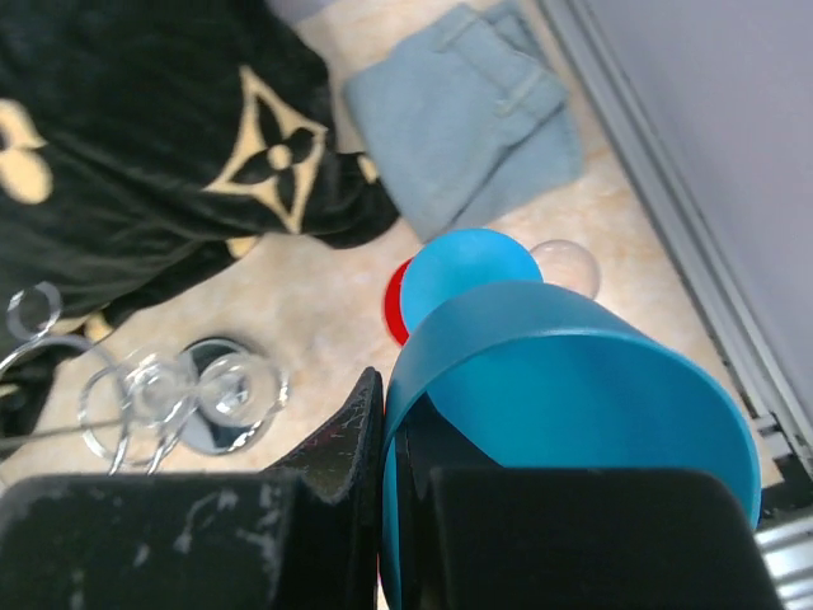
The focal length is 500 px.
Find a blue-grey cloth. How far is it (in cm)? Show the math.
Location: (464, 120)
Endpoints: (376, 163), (553, 73)
Apparent size = sqrt((553 - 376)^2 + (163 - 73)^2) = 199 px
True size ≈ 20.2 cm
Depth = focal length * true size / apparent size = 500 * 20.2 / 199 = 50.8 cm
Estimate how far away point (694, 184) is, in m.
0.519
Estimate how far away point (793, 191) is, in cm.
38.1
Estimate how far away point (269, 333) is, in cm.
60.4
